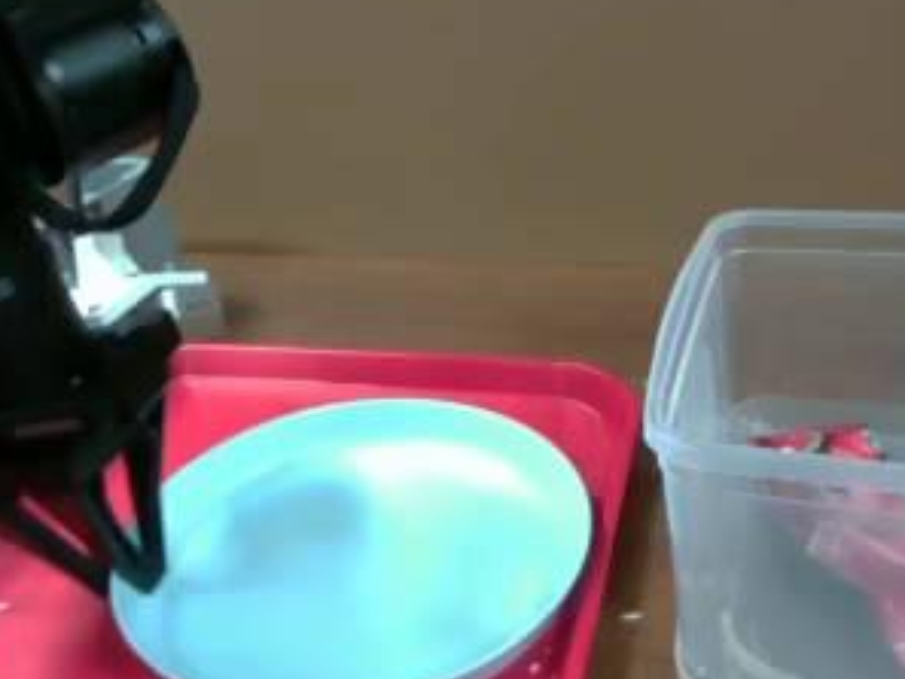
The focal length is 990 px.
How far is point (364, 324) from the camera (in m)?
0.600
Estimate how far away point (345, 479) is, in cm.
44.3
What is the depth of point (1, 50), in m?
0.275
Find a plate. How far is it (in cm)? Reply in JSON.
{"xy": [376, 528], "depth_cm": 41.1}
